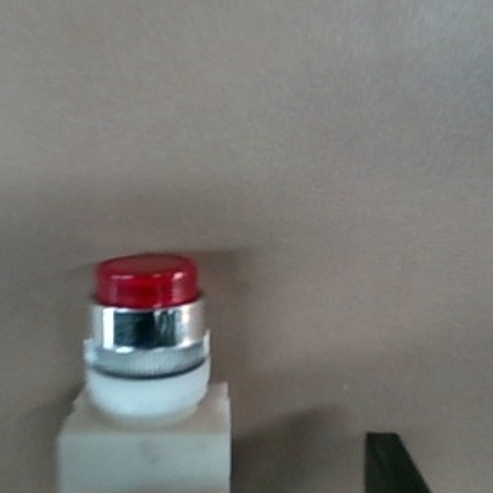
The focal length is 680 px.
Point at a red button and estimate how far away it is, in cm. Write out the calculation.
Pixel: (143, 281)
Opposite edges: (96, 282), (197, 282)
Size in pixels = 197 − 96 = 101 px
Physical size ≈ 2.2 cm
Depth = focal length × physical size ÷ size in pixels = 680 × 2.2 ÷ 101 = 14.8 cm
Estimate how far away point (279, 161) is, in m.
0.163
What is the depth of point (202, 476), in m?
0.145
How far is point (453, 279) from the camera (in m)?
0.166
